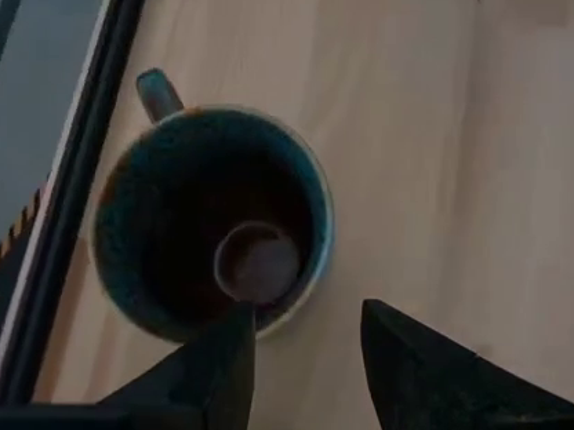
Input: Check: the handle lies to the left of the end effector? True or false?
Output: true
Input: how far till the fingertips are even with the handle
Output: 12.4 cm
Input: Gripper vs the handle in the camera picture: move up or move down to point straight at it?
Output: up
